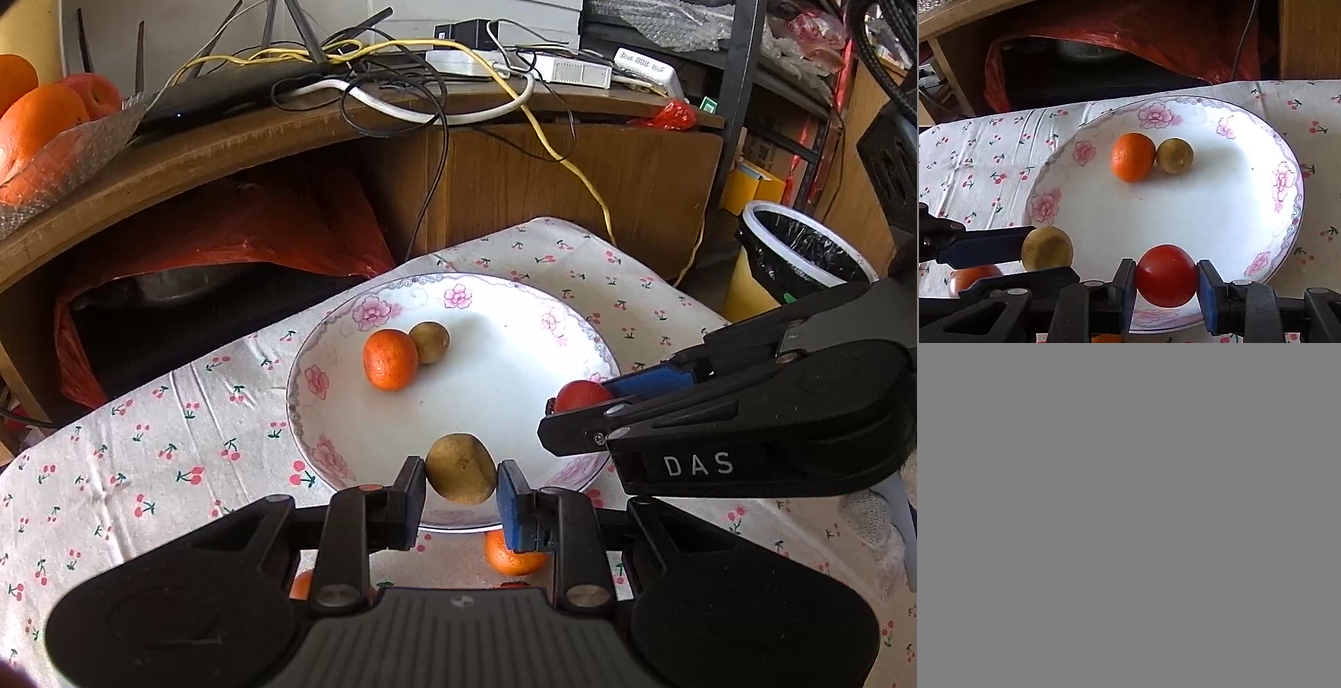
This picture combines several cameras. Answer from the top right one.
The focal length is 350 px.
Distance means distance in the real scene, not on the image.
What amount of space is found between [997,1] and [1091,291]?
30.4 cm

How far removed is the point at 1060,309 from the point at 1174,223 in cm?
15.2

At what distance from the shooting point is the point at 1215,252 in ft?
0.675

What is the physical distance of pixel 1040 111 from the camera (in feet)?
1.160

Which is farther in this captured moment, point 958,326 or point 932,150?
point 932,150

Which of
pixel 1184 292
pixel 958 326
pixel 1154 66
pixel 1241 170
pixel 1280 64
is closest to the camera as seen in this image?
pixel 958 326

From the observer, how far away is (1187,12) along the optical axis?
1.271 feet

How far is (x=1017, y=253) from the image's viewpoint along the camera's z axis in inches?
6.97

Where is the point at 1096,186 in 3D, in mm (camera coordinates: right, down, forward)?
(-25, 11, 263)

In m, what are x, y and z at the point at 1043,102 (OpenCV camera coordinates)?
(-0.111, -0.087, 0.433)

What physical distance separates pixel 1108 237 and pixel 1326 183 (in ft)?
0.517

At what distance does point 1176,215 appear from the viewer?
233 millimetres

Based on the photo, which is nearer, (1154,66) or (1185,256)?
(1185,256)

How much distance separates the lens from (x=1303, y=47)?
27.6 centimetres

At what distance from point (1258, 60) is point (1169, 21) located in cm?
11.8

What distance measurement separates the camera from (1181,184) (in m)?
0.246

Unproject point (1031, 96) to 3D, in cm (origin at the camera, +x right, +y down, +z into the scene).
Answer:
(-13.1, -9.8, 44.2)

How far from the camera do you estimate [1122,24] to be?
361 millimetres

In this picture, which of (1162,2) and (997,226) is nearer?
(997,226)

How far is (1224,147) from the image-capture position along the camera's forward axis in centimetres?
25.2

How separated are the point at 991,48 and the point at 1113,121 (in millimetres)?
252

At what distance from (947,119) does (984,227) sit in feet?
0.747

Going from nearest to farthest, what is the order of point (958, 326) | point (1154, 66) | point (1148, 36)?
point (958, 326)
point (1148, 36)
point (1154, 66)
